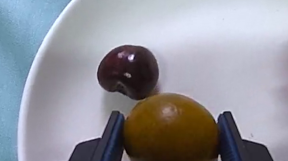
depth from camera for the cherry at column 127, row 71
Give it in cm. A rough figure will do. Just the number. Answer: 15
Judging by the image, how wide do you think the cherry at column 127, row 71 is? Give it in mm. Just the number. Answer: 32
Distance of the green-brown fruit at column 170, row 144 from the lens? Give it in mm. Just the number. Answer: 100
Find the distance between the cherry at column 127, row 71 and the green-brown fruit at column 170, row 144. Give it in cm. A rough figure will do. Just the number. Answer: 5
